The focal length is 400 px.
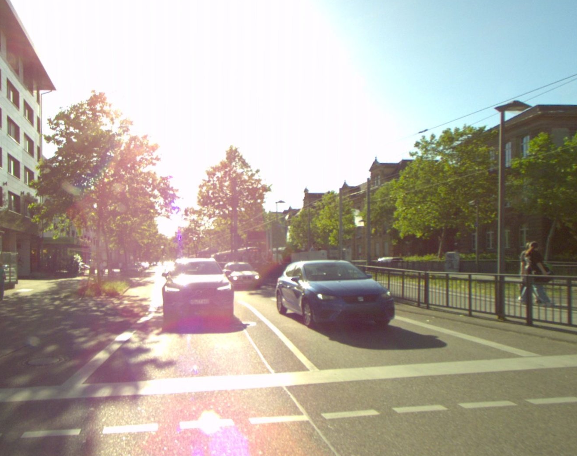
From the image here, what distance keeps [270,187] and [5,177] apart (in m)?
23.2

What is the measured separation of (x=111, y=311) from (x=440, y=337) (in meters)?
9.96

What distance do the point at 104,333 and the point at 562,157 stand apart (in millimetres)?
34731

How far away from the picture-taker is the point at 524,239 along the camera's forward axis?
52.6 m

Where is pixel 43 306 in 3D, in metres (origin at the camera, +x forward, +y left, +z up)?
(13.11, 9.20, -2.87)

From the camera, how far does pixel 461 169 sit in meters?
45.7

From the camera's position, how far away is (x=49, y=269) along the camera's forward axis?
118 feet

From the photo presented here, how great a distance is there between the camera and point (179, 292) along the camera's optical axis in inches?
377

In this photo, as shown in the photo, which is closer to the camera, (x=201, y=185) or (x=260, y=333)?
(x=260, y=333)

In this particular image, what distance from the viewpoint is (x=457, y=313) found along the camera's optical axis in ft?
39.4

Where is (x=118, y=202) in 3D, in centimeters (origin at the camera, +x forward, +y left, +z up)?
(2031, 927, 144)

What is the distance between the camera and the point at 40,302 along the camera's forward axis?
46.5 feet

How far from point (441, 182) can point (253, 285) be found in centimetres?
2931

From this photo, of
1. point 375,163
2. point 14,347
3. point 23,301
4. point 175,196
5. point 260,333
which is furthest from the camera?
point 375,163

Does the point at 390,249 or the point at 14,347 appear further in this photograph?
the point at 390,249

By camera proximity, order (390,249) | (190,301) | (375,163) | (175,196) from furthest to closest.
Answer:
(375,163) > (390,249) > (175,196) > (190,301)

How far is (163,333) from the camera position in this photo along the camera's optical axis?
854 cm

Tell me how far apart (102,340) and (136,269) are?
4071 centimetres

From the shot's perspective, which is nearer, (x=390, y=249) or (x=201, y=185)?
(x=201, y=185)

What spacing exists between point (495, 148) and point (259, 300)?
3767 centimetres

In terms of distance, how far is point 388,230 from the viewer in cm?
7777

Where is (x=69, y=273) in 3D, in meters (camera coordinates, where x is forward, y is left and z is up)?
(36.42, 22.32, -4.45)

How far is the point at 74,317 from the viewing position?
35.6ft
